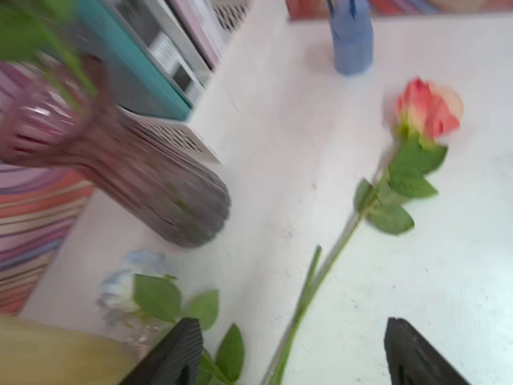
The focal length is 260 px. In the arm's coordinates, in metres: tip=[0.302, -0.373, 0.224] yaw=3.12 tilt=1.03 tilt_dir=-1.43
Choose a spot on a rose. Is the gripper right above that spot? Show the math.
Rose: at (429, 104)
Spot straight below the gripper: (344, 345)
Error right in the picture ≈ 0.126 m
Error up in the picture ≈ 0.224 m
Picture right, in the arm's axes = (cos(yaw), sin(yaw)) = (cos(3.12), sin(3.12)) = (-1.000, 0.022)
Picture up, in the arm's axes = (-sin(yaw), cos(yaw)) = (-0.022, -1.000)
Move = error right · picture right + error up · picture up = 0.126 · (-1.000, 0.022) + 0.224 · (-0.022, -1.000) = (-0.131, -0.221) m
Goal = tip + move = (0.302, -0.373) + (-0.131, -0.221) = (0.171, -0.594) m
Distance to move = √((-0.131)² + (-0.221)²) = 0.257 m
Lined up (within 0.02 m)? 0.257 ≥ 0.02, so no
